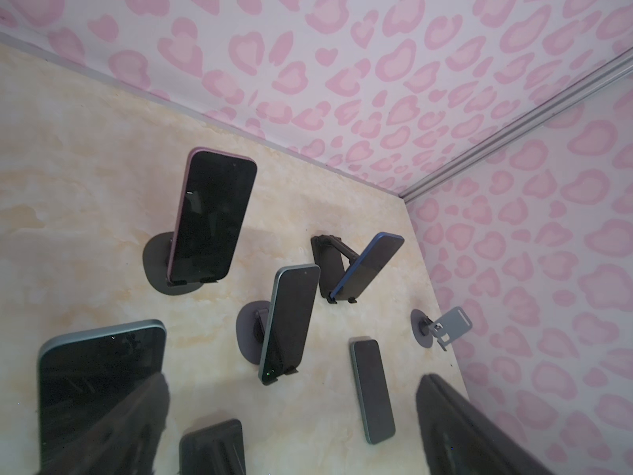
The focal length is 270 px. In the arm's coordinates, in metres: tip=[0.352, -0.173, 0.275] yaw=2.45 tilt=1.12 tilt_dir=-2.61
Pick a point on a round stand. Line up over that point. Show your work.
Round stand: at (248, 323)
Going straight down, the gripper lands at: (140, 404)
Gap right in the picture ≈ 0.115 m
Gap up in the picture ≈ 0.093 m
Picture right, in the arm's axes = (cos(yaw), sin(yaw)) = (cos(2.45), sin(2.45)) = (-0.770, 0.638)
Picture up, in the arm's axes = (-sin(yaw), cos(yaw)) = (-0.638, -0.770)
Move = gap right × picture right + gap up × picture up = 0.115 × (-0.770, 0.638) + 0.093 × (-0.638, -0.770) = (-0.148, 0.002) m
Goal = tip + move = (0.352, -0.173) + (-0.148, 0.002) = (0.204, -0.171) m
Length of the move = √((-0.148)² + 0.002²) = 0.148 m
Lined up already (within 0.02 m)? 0.148 ≥ 0.02, so no
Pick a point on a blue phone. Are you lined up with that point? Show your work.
Blue phone: at (385, 243)
Going straight down, the gripper lands at: (140, 404)
Gap right in the picture ≈ 0.268 m
Gap up in the picture ≈ 0.201 m
Picture right, in the arm's axes = (cos(yaw), sin(yaw)) = (cos(2.45), sin(2.45)) = (-0.770, 0.638)
Picture up, in the arm's axes = (-sin(yaw), cos(yaw)) = (-0.638, -0.770)
Move = gap right × picture right + gap up × picture up = 0.268 × (-0.770, 0.638) + 0.201 × (-0.638, -0.770) = (-0.335, 0.016) m
Goal = tip + move = (0.352, -0.173) + (-0.335, 0.016) = (0.017, -0.157) m
Length of the move = √((-0.335)² + 0.016²) = 0.335 m
Lined up (within 0.02 m)? 0.335 ≥ 0.02, so no
